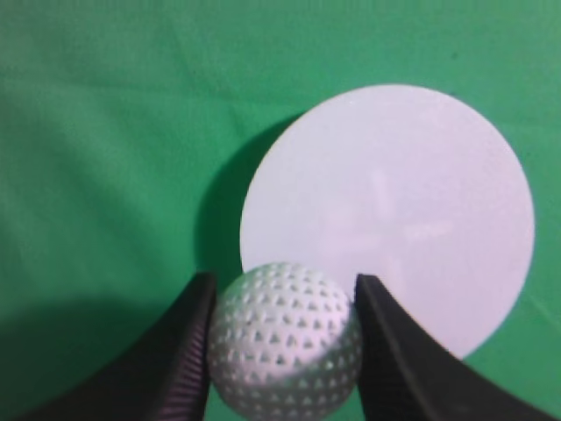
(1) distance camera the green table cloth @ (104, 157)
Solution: Approximately 20.0 cm
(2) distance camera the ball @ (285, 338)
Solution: Approximately 8.8 cm
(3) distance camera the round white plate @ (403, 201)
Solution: Approximately 17.8 cm
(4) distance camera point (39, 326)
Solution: Approximately 20.7 cm
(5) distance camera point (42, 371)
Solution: Approximately 20.7 cm
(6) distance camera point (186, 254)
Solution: Approximately 19.6 cm
